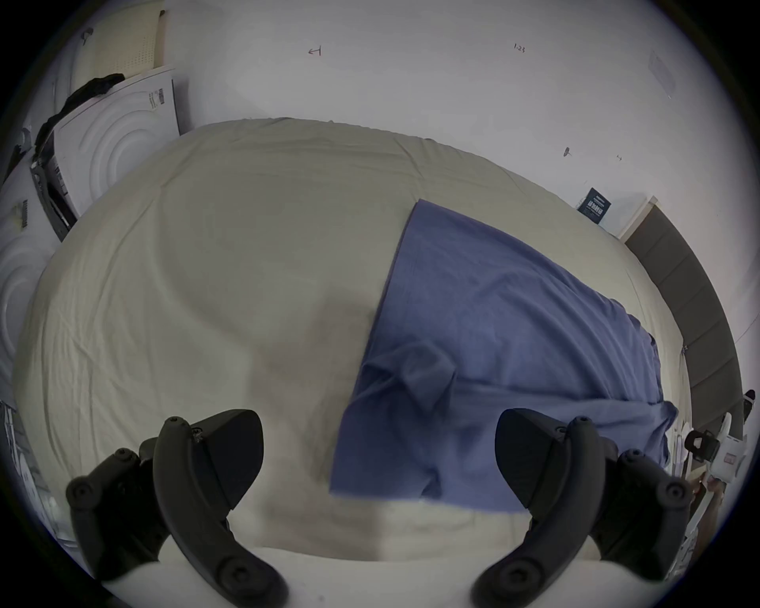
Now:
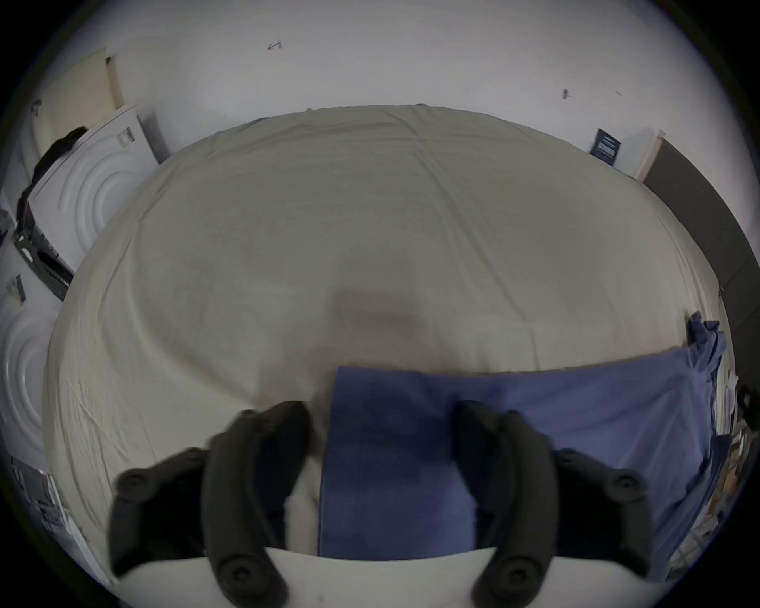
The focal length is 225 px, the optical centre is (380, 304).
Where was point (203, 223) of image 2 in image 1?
[234, 204]
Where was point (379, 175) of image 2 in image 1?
[386, 201]
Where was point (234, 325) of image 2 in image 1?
[264, 289]
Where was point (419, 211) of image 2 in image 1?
[413, 235]
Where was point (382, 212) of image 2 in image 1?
[386, 231]
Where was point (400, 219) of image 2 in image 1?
[399, 239]
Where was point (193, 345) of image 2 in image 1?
[222, 299]
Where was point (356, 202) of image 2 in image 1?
[367, 218]
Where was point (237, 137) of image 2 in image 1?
[262, 132]
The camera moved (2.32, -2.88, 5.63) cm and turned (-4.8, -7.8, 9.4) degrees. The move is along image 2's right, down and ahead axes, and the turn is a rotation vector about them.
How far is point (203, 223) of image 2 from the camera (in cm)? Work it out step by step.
In image 1: (234, 204)
Lens distortion: too large to triangulate
Depth: about 19.6 cm
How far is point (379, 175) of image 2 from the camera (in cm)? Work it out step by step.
In image 1: (386, 201)
Lens distortion: too large to triangulate
Depth: about 22.3 cm
